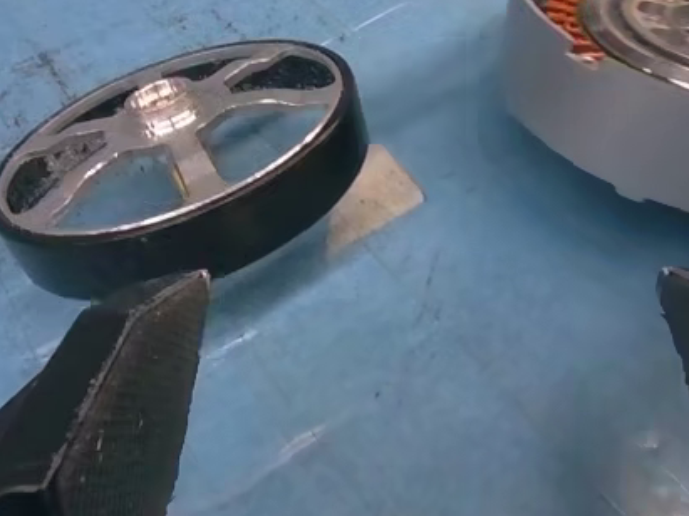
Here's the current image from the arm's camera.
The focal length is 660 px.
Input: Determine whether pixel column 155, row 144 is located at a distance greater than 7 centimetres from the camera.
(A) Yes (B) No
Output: (A) Yes
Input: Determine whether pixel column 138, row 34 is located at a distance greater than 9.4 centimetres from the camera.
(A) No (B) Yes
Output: (B) Yes
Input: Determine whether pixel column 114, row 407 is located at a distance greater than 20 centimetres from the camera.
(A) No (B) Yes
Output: (A) No
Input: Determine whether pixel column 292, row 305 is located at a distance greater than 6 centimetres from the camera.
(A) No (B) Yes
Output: (B) Yes
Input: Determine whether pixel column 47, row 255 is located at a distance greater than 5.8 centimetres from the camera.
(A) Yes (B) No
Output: (A) Yes
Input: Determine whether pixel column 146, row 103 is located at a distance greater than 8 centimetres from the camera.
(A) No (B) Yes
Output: (B) Yes
